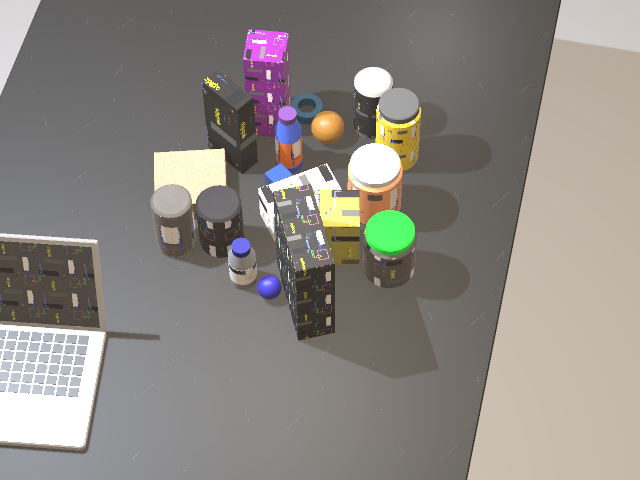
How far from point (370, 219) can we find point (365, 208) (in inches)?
3.37

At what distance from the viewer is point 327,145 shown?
2.913 meters

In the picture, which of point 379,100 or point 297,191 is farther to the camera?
point 379,100

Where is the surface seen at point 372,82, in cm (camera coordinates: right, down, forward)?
(8.8, -26.4, 283.3)

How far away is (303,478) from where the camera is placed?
8.401 ft

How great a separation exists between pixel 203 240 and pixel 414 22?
0.618 meters

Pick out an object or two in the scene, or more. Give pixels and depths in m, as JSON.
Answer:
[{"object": "ball", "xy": [269, 287], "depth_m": 2.709}, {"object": "box", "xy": [305, 261], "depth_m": 2.536}]

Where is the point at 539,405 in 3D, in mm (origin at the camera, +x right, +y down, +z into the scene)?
(468, 353, 3597)

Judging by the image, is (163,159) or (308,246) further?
(163,159)

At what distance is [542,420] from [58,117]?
49.94 inches

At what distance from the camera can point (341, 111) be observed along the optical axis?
295.4 centimetres

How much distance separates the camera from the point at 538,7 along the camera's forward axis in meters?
3.085

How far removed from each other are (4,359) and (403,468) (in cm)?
65.3

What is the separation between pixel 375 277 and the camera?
2.728 meters

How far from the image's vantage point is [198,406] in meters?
2.631

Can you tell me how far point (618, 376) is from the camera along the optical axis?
11.925ft

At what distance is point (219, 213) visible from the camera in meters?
2.701

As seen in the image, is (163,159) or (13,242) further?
(163,159)
